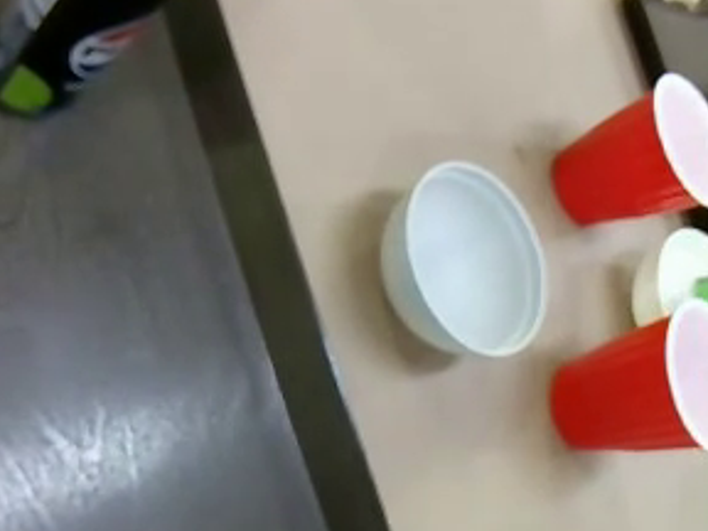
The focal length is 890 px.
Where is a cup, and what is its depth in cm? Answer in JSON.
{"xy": [655, 156], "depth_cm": 56.7}
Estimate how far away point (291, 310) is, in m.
0.448
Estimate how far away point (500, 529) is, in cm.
55.5
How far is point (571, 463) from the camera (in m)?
0.611
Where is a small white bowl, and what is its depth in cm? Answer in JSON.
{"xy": [463, 254], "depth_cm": 55.6}
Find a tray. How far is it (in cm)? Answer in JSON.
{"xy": [30, 438], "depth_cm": 36.2}
